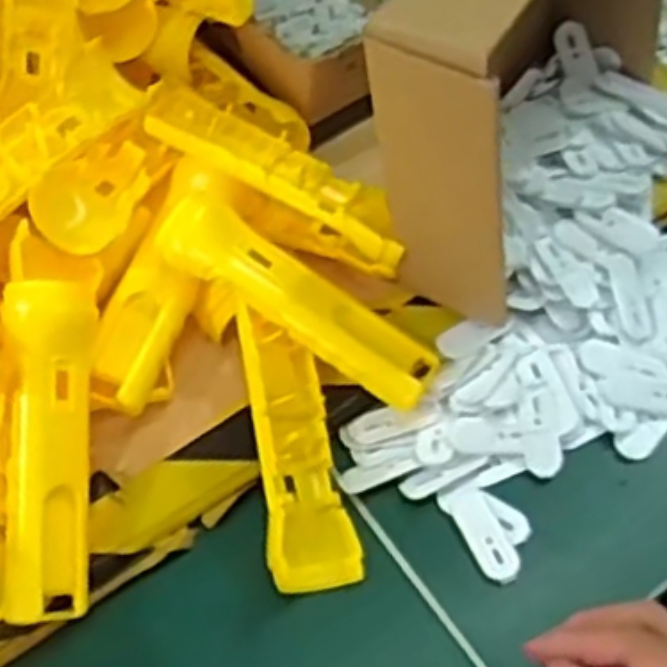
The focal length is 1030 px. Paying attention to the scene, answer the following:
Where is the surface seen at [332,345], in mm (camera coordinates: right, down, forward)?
(-1, 6, 540)

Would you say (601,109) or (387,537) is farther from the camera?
(601,109)

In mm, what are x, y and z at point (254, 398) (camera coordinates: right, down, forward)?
(-41, 33, 529)

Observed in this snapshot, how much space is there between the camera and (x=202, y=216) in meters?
0.540

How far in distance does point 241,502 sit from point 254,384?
0.063m

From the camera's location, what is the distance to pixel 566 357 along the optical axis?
0.565m

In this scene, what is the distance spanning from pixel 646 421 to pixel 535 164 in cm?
15.4

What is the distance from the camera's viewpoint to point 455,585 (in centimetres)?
52.3

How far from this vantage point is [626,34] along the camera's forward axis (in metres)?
0.612

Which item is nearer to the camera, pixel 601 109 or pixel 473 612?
pixel 473 612

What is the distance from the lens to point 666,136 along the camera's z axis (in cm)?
61.7

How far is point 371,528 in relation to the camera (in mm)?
540

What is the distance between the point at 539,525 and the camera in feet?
1.756

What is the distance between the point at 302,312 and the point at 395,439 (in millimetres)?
84

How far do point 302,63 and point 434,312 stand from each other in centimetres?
16.5

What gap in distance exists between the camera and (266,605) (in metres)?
0.519

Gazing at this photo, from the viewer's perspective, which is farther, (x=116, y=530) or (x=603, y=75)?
(x=603, y=75)

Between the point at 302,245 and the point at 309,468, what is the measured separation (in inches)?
5.42

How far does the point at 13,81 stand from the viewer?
1.869ft

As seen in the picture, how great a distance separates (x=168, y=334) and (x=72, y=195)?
9.1 centimetres

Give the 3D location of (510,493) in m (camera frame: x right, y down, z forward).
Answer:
(0.092, 0.083, 0.543)
